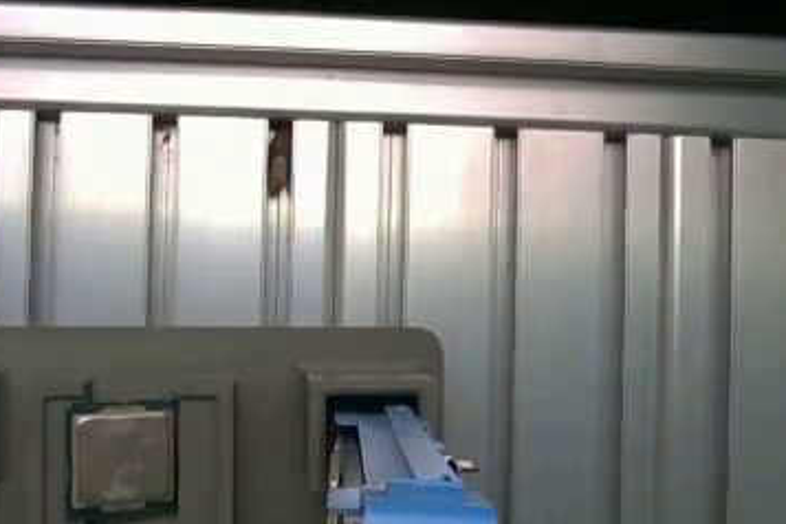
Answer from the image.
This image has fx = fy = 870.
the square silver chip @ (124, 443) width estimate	3.2 centimeters
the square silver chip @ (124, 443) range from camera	28.1 centimeters
